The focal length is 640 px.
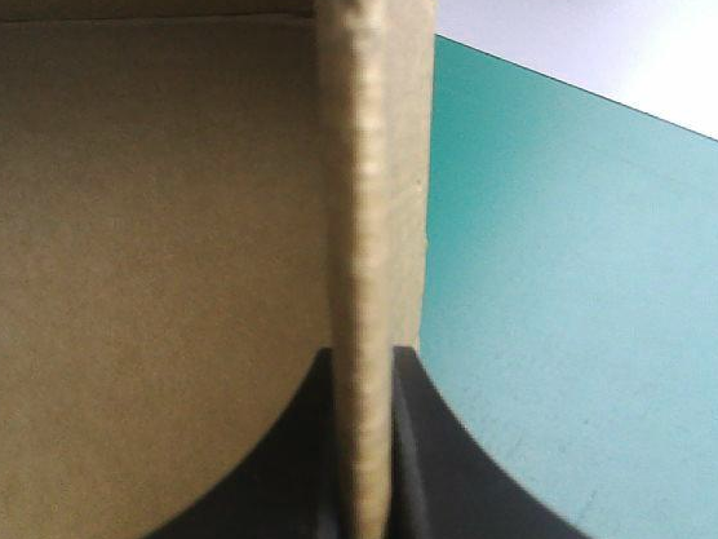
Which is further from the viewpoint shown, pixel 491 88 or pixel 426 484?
pixel 491 88

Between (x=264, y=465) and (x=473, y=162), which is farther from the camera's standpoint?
(x=473, y=162)

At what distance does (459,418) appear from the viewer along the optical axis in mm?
391

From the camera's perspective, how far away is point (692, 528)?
358 mm

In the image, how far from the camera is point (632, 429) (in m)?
0.384

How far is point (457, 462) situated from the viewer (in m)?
0.082

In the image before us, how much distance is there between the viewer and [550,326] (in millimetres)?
416

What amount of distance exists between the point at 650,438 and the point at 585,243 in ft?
0.436

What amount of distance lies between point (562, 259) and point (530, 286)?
0.106 feet

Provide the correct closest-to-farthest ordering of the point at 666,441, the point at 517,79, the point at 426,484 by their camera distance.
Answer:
1. the point at 426,484
2. the point at 666,441
3. the point at 517,79

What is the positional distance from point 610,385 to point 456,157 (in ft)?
0.643

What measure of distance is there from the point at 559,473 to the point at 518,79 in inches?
12.28

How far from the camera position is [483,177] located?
1.559ft

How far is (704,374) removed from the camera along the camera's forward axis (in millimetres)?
398

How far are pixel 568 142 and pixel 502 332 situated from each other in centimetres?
17.2

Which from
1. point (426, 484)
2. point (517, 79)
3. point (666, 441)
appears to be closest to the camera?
point (426, 484)

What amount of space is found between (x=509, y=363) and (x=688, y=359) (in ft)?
0.360

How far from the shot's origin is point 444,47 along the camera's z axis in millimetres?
544

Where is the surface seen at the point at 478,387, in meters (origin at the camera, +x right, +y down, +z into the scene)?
(0.073, 0.072, 0.399)

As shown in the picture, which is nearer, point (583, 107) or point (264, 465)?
point (264, 465)

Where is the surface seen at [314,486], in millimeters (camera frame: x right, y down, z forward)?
(-5, 25, 76)

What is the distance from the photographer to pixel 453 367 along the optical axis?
1.330 feet

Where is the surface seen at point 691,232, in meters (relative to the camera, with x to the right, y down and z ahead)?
(0.231, -0.026, 0.447)
